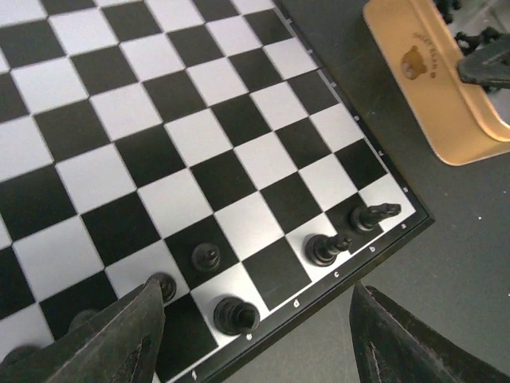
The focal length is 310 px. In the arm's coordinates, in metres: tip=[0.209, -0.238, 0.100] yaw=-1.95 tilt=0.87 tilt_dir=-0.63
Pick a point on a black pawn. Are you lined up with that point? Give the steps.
Black pawn: at (323, 249)
Where the gripper would land if lowered straight down: (221, 308)
Offset right in the image ≈ 0.057 m
Offset up in the image ≈ 0.033 m
Image right, in the arm's axes = (cos(yaw), sin(yaw)) = (cos(-1.95), sin(-1.95)) = (-0.370, -0.929)
Image up, in the arm's axes = (-sin(yaw), cos(yaw)) = (0.929, -0.370)
Move = offset right × image right + offset up × image up = 0.057 × (-0.370, -0.929) + 0.033 × (0.929, -0.370) = (0.010, -0.065) m
New position = tip + move = (0.209, -0.238) + (0.010, -0.065) = (0.219, -0.303) m
Distance to move = √(0.010² + (-0.065)²) = 0.066 m
Lined up (within 0.02 m)? 0.066 ≥ 0.02, so no
